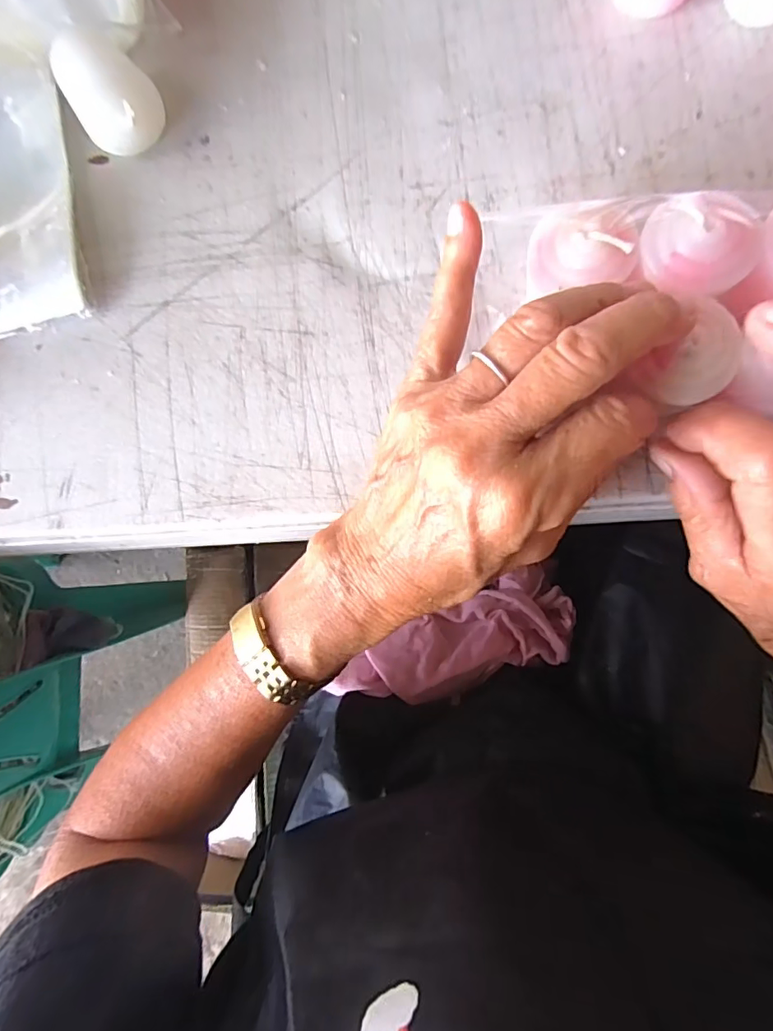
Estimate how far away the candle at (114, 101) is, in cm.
24.5
